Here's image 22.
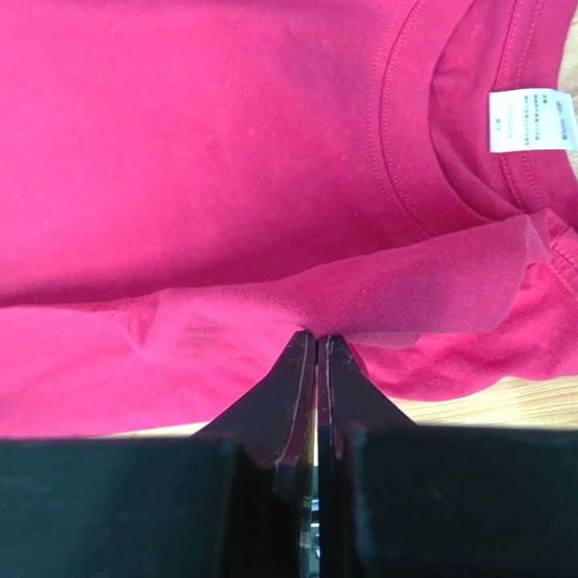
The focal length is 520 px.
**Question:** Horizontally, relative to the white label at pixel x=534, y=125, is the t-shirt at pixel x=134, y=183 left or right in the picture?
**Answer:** left

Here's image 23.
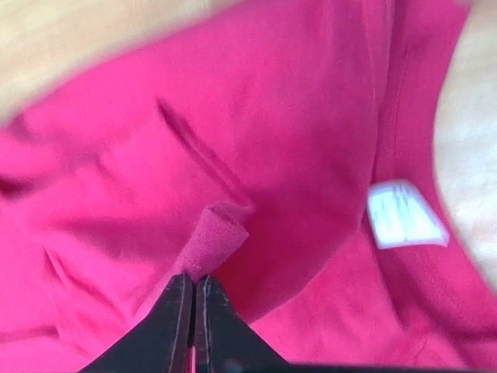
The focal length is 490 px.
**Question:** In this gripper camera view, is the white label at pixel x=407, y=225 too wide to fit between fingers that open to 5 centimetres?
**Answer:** No.

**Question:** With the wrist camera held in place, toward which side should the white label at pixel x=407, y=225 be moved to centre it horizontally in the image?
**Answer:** left

